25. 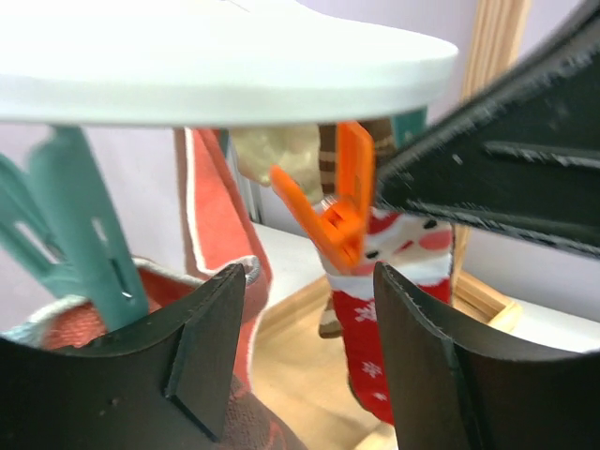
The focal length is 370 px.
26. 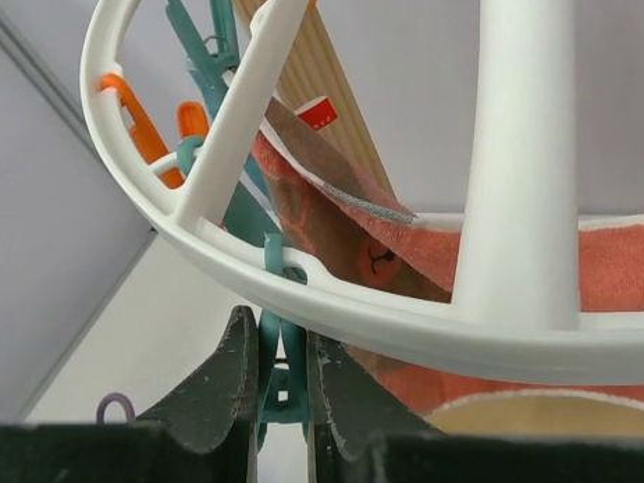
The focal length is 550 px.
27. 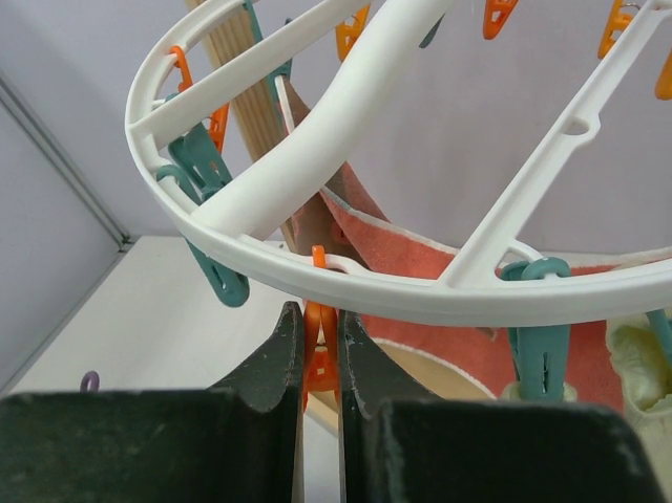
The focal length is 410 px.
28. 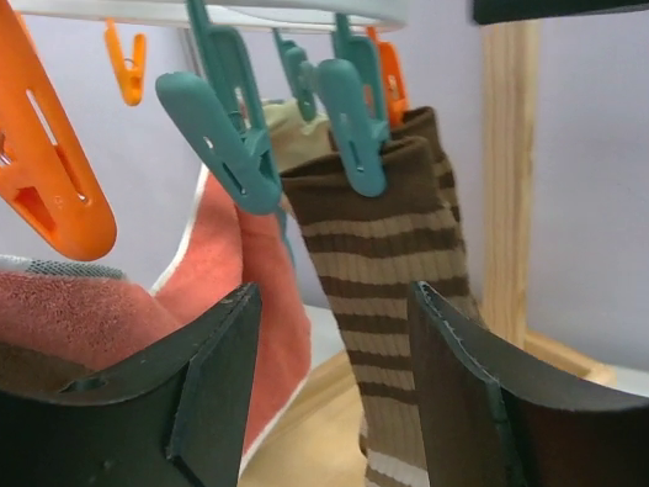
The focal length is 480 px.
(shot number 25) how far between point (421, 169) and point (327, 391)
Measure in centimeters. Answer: 44.4
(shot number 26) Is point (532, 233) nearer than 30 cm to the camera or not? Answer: Yes
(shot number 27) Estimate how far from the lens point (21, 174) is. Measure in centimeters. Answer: 81.5
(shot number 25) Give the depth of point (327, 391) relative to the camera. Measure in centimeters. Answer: 48.5
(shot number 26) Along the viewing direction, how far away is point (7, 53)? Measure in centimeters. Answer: 84.7
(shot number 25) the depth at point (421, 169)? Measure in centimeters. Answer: 10.9
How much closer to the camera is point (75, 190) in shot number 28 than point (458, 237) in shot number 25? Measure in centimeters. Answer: 38.2
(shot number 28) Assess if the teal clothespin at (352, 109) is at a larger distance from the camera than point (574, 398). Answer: Yes
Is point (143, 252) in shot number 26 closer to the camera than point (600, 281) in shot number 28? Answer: No
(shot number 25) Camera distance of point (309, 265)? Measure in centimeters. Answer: 67.7
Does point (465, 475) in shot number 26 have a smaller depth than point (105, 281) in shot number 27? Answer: Yes
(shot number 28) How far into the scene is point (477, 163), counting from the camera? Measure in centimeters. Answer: 51.0
